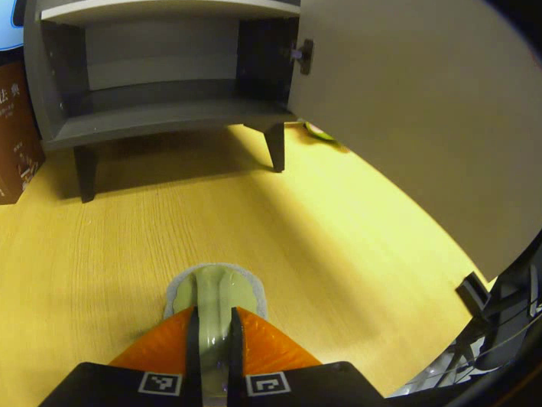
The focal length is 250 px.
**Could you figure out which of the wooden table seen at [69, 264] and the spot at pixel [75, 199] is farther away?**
spot at pixel [75, 199]

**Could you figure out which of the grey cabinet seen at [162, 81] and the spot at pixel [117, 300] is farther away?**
grey cabinet seen at [162, 81]

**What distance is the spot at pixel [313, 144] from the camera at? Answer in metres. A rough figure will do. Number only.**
0.55

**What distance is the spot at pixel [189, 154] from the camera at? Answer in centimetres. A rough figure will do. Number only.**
44

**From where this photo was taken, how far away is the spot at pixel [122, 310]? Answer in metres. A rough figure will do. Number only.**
0.20

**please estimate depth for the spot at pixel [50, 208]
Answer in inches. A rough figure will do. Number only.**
11

